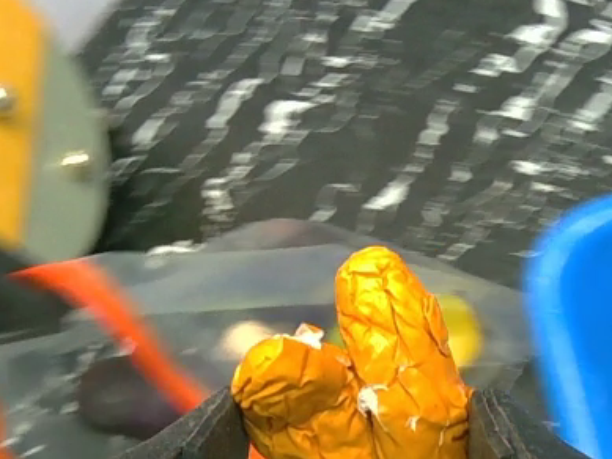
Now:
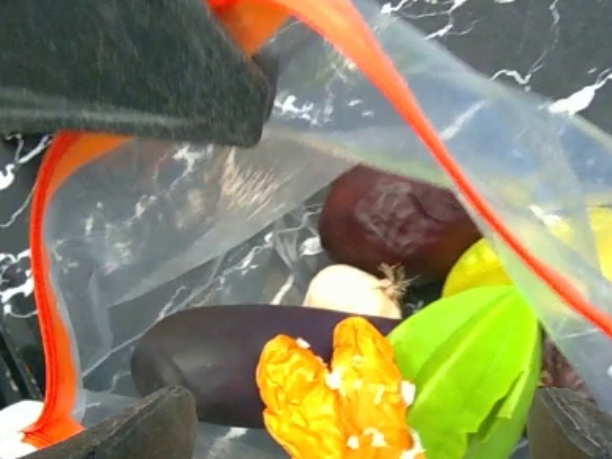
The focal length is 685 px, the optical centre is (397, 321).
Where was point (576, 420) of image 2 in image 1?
on the gripper
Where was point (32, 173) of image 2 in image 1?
hidden
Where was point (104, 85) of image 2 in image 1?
out of view
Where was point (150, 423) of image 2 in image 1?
on the gripper
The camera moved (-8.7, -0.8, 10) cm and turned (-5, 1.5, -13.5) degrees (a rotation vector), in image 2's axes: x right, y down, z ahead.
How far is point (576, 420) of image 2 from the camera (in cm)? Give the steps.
In image 1: it moves with the camera, so can't triangulate
Estimated depth ≈ 11.7 cm
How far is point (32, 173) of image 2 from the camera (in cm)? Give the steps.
In image 1: hidden, so can't triangulate
Estimated depth ≈ 45.1 cm
